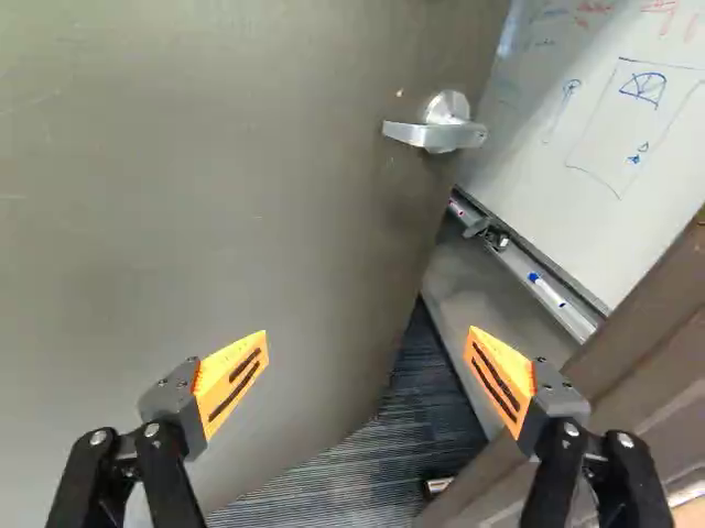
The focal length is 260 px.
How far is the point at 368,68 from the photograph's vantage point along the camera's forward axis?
289 mm

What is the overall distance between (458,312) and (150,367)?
111.2cm

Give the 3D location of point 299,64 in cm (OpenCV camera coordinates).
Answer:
(-6.0, -20.3, 25.3)

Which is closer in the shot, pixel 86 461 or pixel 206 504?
pixel 86 461

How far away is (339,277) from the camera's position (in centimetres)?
45.4

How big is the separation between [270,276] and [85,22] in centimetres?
27.8

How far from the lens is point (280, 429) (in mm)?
652

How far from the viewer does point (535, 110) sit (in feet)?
2.35

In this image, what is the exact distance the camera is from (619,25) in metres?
0.50

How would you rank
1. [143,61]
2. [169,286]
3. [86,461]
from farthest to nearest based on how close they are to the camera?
1. [169,286]
2. [143,61]
3. [86,461]

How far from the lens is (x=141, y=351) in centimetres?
33.1

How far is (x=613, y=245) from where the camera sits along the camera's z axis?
54.4 centimetres

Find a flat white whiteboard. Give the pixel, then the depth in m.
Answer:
(628, 122), 0.507 m

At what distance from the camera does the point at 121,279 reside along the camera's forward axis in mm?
272

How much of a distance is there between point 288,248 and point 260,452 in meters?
0.60

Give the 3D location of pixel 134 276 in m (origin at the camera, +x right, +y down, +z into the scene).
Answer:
(-0.240, 0.003, 0.277)

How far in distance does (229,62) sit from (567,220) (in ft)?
2.44

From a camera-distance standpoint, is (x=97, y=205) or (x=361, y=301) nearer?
(x=97, y=205)
